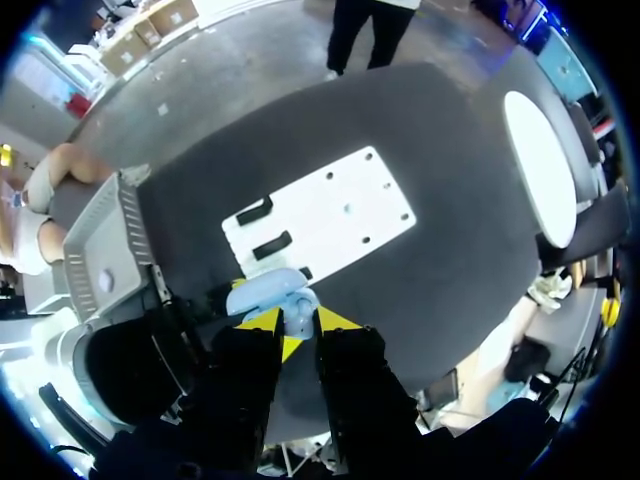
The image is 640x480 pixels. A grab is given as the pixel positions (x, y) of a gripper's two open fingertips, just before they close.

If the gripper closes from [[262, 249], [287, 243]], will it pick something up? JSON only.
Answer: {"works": false, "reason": "too_narrow"}

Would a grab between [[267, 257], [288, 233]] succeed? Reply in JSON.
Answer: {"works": false, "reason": "too_narrow"}

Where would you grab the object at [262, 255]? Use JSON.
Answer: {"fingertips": [[268, 235], [281, 258]]}

